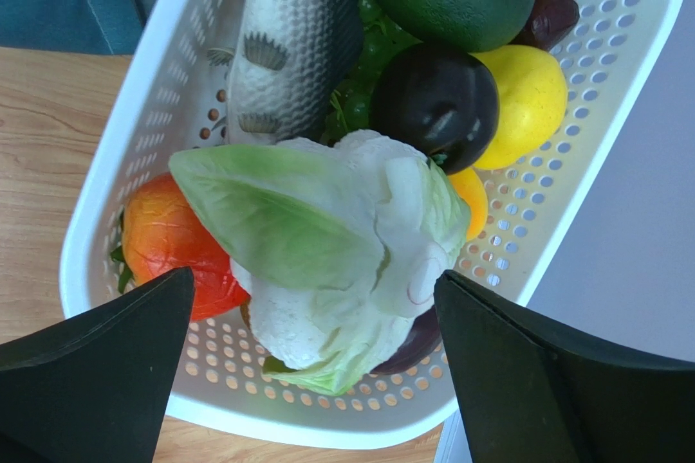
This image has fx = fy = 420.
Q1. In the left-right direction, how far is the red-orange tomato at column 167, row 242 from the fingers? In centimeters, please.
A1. Left 6.2 centimeters

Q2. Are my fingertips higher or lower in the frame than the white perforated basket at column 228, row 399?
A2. Higher

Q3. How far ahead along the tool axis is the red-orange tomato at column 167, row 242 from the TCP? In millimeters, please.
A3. Roughly 28 millimeters

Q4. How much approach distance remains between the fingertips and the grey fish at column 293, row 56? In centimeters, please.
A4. Roughly 9.7 centimeters

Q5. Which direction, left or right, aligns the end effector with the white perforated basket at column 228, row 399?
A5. Left

